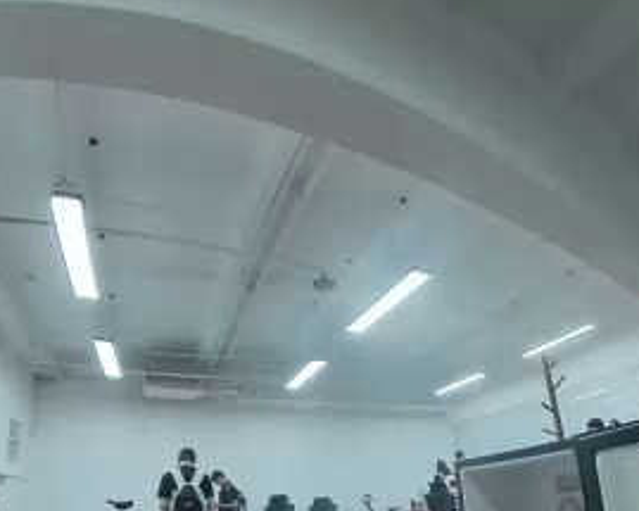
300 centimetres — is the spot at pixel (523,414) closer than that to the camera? No
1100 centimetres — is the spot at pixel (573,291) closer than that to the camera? Yes
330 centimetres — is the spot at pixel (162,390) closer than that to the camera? No
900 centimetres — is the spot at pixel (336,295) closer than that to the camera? Yes
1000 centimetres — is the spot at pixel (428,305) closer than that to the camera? Yes
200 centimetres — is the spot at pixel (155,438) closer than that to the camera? No
